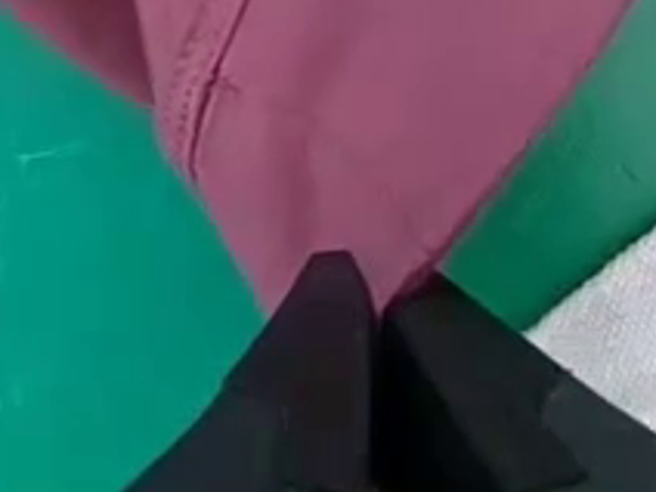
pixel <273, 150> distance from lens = 13.0 centimeters
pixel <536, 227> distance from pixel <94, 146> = 6.4 centimeters
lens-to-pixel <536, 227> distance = 14.0 centimeters
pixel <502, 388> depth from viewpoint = 7.6 centimeters
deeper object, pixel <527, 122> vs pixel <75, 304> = Pixel <75, 304>
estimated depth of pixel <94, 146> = 14.6 centimeters
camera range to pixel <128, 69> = 13.9 centimeters
